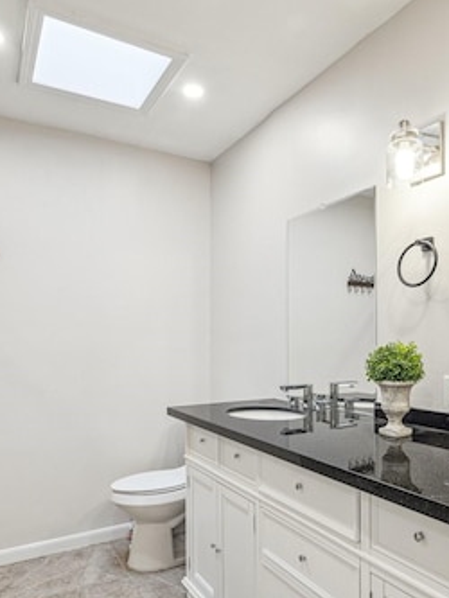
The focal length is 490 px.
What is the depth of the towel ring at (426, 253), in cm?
184.5
